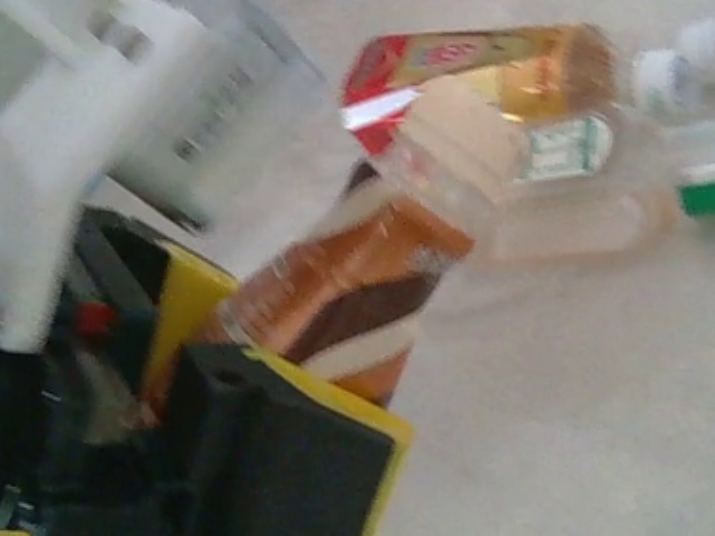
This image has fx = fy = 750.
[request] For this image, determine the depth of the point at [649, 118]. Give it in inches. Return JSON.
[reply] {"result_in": 12.7}
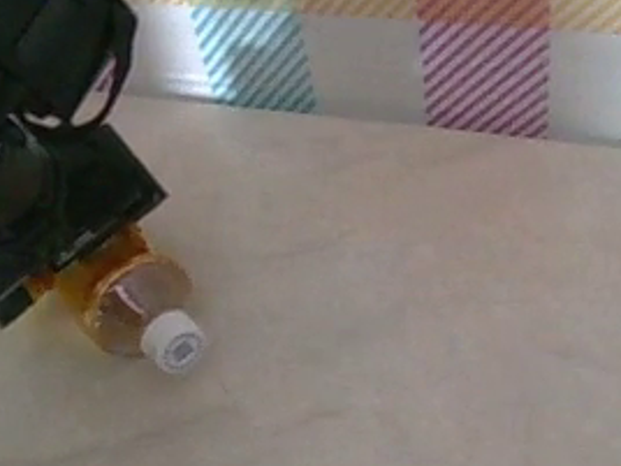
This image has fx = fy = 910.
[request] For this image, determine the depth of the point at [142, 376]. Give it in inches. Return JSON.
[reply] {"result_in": 20.8}
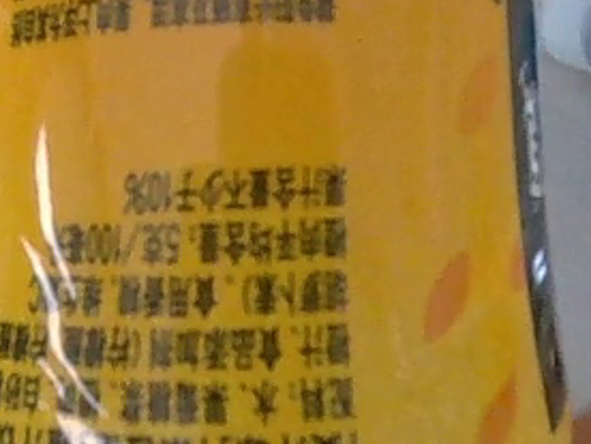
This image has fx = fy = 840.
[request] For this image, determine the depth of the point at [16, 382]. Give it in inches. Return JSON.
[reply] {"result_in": 2.2}
